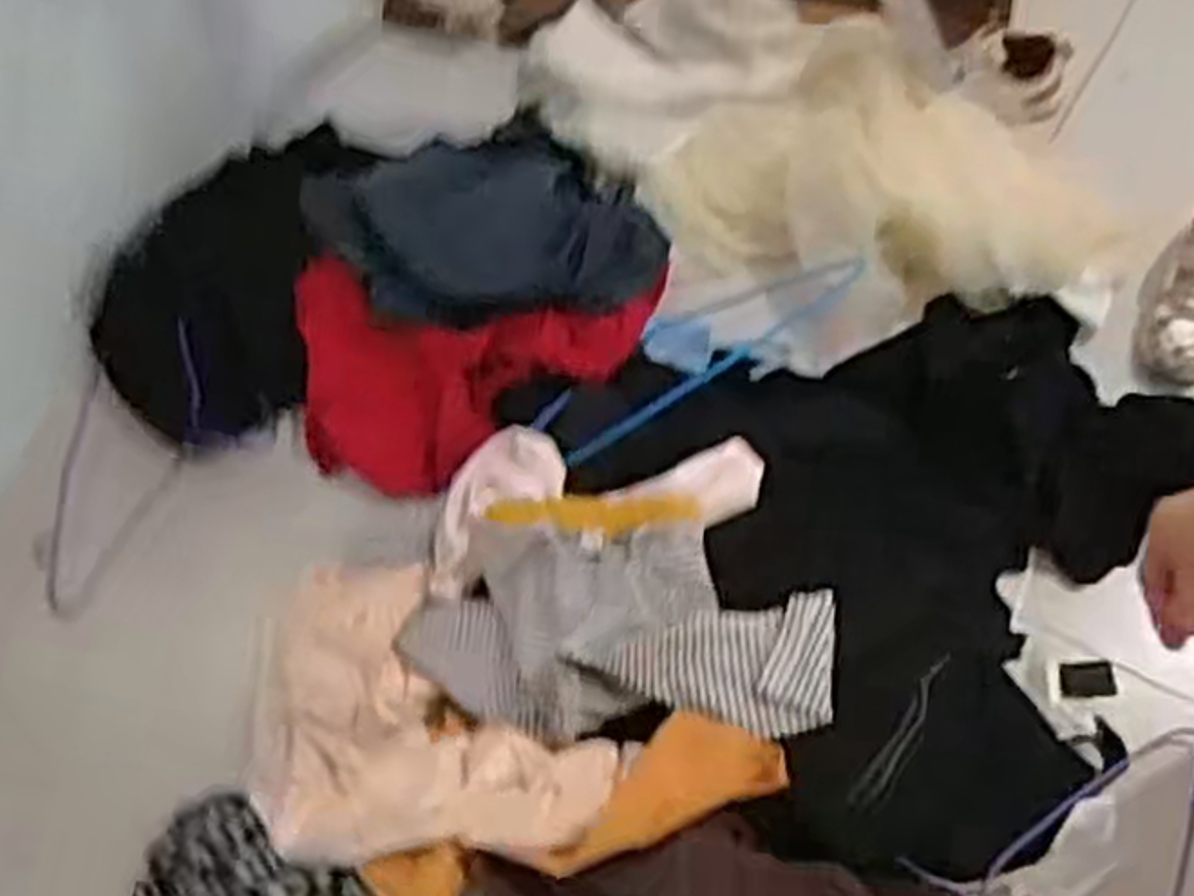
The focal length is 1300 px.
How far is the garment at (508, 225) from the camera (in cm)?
132.0
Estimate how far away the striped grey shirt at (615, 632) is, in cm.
111.8
